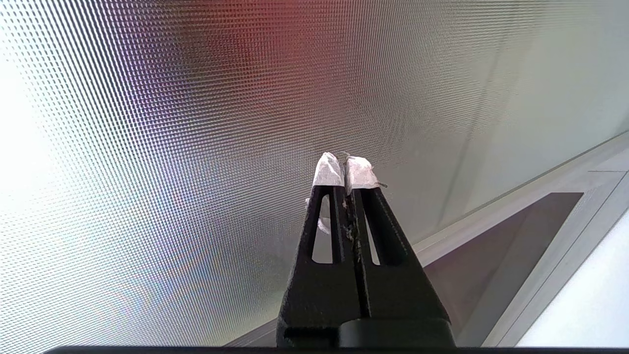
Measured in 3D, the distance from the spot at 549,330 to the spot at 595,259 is 7 inches.
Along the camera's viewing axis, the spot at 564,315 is 21 inches out.
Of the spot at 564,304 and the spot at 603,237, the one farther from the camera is the spot at 564,304.
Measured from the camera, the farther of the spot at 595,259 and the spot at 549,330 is the spot at 549,330.
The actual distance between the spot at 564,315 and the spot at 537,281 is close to 3 inches.
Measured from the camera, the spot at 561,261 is 20 inches away.
